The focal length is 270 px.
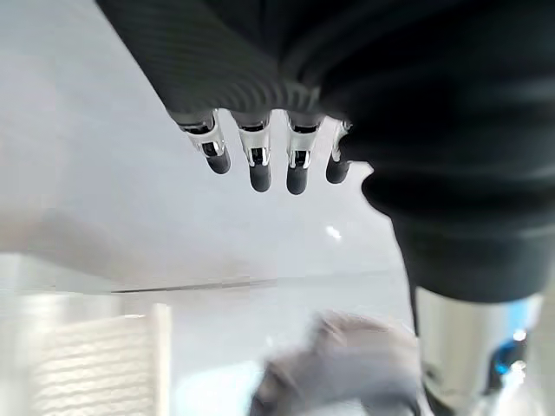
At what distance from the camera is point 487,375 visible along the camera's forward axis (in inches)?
3.75

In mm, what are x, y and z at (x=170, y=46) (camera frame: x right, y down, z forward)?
(-28, -44, 67)

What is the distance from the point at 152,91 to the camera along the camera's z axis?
0.29 m

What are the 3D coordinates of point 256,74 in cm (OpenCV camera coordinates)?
(-0.7, -4.0, 7.2)

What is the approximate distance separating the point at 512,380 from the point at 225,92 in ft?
0.44

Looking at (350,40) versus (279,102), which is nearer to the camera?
(350,40)

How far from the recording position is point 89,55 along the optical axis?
248 millimetres

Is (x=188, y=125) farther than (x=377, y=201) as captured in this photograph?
Yes

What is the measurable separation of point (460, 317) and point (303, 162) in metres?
0.13

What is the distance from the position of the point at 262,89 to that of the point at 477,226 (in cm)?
6.6

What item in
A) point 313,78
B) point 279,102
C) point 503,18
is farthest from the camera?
point 279,102

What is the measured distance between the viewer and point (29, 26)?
0.22 meters

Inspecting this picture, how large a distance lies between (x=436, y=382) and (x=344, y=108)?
0.367ft

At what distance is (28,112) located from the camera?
0.883 feet

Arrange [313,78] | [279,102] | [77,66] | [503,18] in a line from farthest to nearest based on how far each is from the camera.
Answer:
[77,66] → [279,102] → [313,78] → [503,18]

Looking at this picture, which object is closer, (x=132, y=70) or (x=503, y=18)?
(x=503, y=18)

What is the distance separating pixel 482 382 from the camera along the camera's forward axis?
0.10m

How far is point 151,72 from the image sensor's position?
0.08m

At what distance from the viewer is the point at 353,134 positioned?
0.07 meters

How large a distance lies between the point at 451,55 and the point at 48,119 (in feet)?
1.22

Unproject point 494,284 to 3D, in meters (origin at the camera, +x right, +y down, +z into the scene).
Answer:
(0.056, 0.016, 0.073)

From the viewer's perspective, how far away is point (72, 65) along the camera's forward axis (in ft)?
0.82

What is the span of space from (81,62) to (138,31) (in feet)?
0.86
